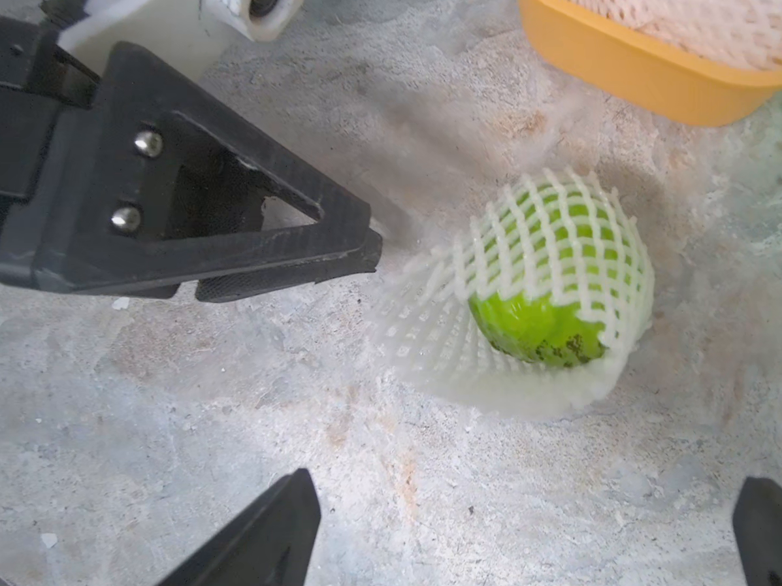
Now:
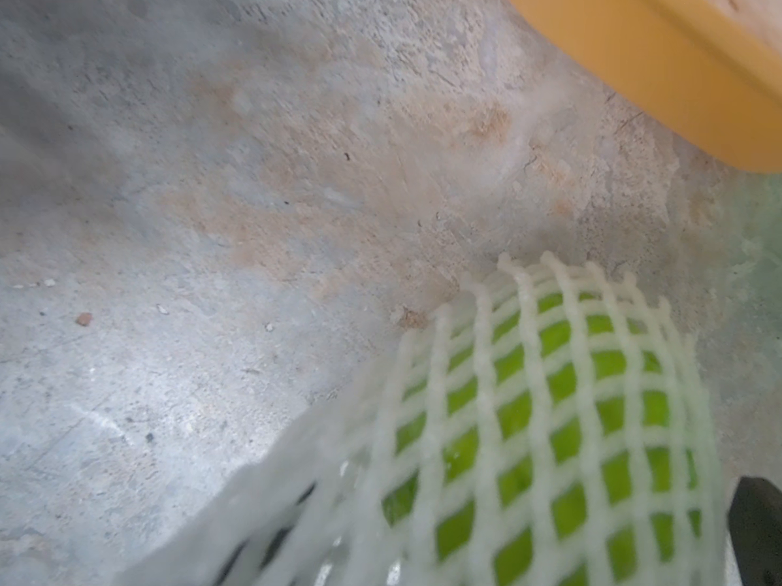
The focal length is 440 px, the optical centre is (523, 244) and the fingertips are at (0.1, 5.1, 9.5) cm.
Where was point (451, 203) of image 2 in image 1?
[514, 168]
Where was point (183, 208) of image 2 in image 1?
[376, 181]
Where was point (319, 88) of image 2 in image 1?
[443, 116]
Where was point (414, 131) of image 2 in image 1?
[492, 131]
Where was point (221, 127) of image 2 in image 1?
[397, 140]
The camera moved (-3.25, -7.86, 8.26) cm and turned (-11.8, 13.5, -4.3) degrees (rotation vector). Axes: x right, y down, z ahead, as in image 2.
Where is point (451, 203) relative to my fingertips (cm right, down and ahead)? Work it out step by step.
Same point in image 1: (514, 168)
Lens distortion: small
With the camera's turn undone = (514, 168) rotated by (11.8, -13.5, 4.3) degrees = (414, 61)
Disparity in y = 61 - 203 = -142 px
Pixels from centre = 61 - 244 = -183 px
Depth = (focal length * move down - pixels from centre * move ahead) / disparity = (440 * (-7.86) - (-183) * 8.26) / (-142) = (-3458.4 - (-1511.58)) / (-142) = -1946.82 / (-142) = 13.7 cm
Right of the camera = (x - centre x) * depth / focal length = (451 - 523) * 13.7 / 440 = -2.2 cm
Down from the camera = (y - centre y) * depth / focal length = (203 - 244) * 13.7 / 440 = -1.3 cm
Offset = (right, down, depth) - fingertips = (-2.2, -1.3, 13.7) - (0.1, 5.1, 9.5) = (-2.3, -6.4, 4.2) cm
Is that point where the fingertips would close? no
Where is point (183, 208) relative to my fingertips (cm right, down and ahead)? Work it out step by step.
Same point in image 1: (376, 181)
Lens distortion: small
With the camera's turn undone = (376, 181) rotated by (11.8, -13.5, 4.3) degrees = (245, 52)
Disparity in y = 52 - 208 = -156 px
Pixels from centre = 52 - 244 = -192 px
Depth = (focal length * move down - pixels from centre * move ahead) / disparity = (440 * (-7.86) - (-192) * 8.26) / (-156) = (-3458.4 - (-1585.92)) / (-156) = -1872.48 / (-156) = 12.0 cm
Right of the camera = (x - centre x) * depth / focal length = (183 - 523) * 12.0 / 440 = -9.3 cm
Down from the camera = (y - centre y) * depth / focal length = (208 - 244) * 12.0 / 440 = -1.0 cm
Offset = (right, down, depth) - fingertips = (-9.3, -1.0, 12.0) - (0.1, 5.1, 9.5) = (-9.4, -6.1, 2.5) cm
Is that point where the fingertips would close? no
